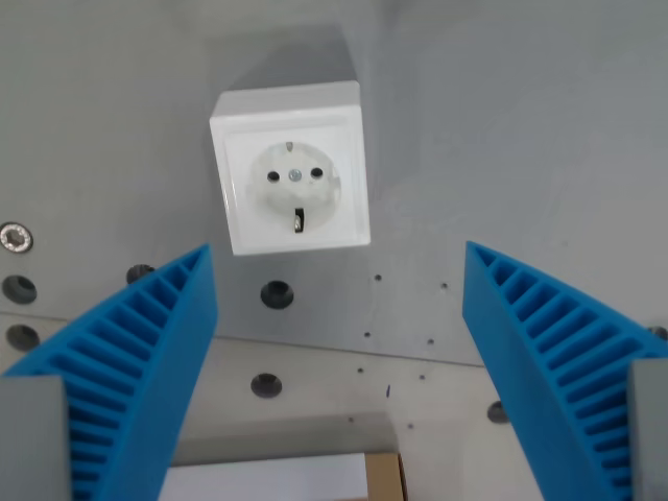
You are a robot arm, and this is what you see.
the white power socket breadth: 6.0 centimetres
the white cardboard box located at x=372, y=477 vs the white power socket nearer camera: the white power socket
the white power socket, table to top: 5.0 centimetres
